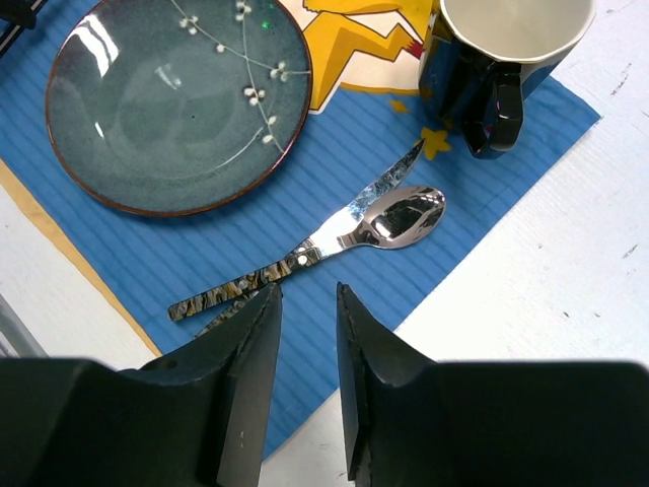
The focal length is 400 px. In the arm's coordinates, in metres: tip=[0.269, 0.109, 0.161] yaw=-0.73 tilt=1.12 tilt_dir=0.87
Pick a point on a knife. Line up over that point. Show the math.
Knife: pixel (346, 218)
Going straight down, the gripper lands at: (324, 317)
Offset right in the picture ≈ 0.015 m
Offset up in the picture ≈ 0.074 m
Picture right, in the arm's axes = (cos(yaw), sin(yaw)) = (cos(-0.73), sin(-0.73)) = (0.745, -0.667)
Picture up, in the arm's axes = (-sin(yaw), cos(yaw)) = (0.667, 0.745)
Move = offset right × picture right + offset up × picture up = 0.015 × (0.745, -0.667) + 0.074 × (0.667, 0.745) = (0.061, 0.045) m
New position = tip + move = (0.269, 0.109) + (0.061, 0.045) = (0.330, 0.154) m
Distance to move = √(0.061² + 0.045²) = 0.076 m
Already lined up (within 0.02 m)? 0.076 ≥ 0.02, so no
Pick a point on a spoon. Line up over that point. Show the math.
Spoon: pixel (407, 213)
Going straight down, the gripper lands at: (324, 317)
Offset right in the picture ≈ 0.059 m
Offset up in the picture ≈ 0.073 m
Picture right, in the arm's axes = (cos(yaw), sin(yaw)) = (cos(-0.73), sin(-0.73)) = (0.745, -0.667)
Picture up, in the arm's axes = (-sin(yaw), cos(yaw)) = (0.667, 0.745)
Move = offset right × picture right + offset up × picture up = 0.059 × (0.745, -0.667) + 0.073 × (0.667, 0.745) = (0.093, 0.015) m
New position = tip + move = (0.269, 0.109) + (0.093, 0.015) = (0.362, 0.124) m
Distance to move = √(0.093² + 0.015²) = 0.094 m
Already lined up (within 0.02 m)? 0.094 ≥ 0.02, so no
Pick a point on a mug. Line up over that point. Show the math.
Mug: pixel (490, 50)
Going straight down, the gripper lands at: (324, 317)
Offset right in the picture ≈ 0.090 m
Offset up in the picture ≈ 0.133 m
Picture right, in the arm's axes = (cos(yaw), sin(yaw)) = (cos(-0.73), sin(-0.73)) = (0.745, -0.667)
Picture up, in the arm's axes = (-sin(yaw), cos(yaw)) = (0.667, 0.745)
Move = offset right × picture right + offset up × picture up = 0.090 × (0.745, -0.667) + 0.133 × (0.667, 0.745) = (0.156, 0.039) m
New position = tip + move = (0.269, 0.109) + (0.156, 0.039) = (0.425, 0.148) m
Distance to move = √(0.156² + 0.039²) = 0.161 m
Already lined up (within 0.02 m)? 0.161 ≥ 0.02, so no
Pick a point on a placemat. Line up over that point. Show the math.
Placemat: pixel (154, 261)
Going straight down, the gripper lands at: (324, 317)
Offset right in the picture ≈ -0.131 m
Offset up in the picture ≈ 0.041 m
Picture right, in the arm's axes = (cos(yaw), sin(yaw)) = (cos(-0.73), sin(-0.73)) = (0.745, -0.667)
Picture up, in the arm's axes = (-sin(yaw), cos(yaw)) = (0.667, 0.745)
Move = offset right × picture right + offset up × picture up = -0.131 × (0.745, -0.667) + 0.041 × (0.667, 0.745) = (-0.070, 0.118) m
New position = tip + move = (0.269, 0.109) + (-0.070, 0.118) = (0.199, 0.227) m
Distance to move = √((-0.070)² + 0.118²) = 0.137 m
Already lined up (within 0.02 m)? 0.137 ≥ 0.02, so no
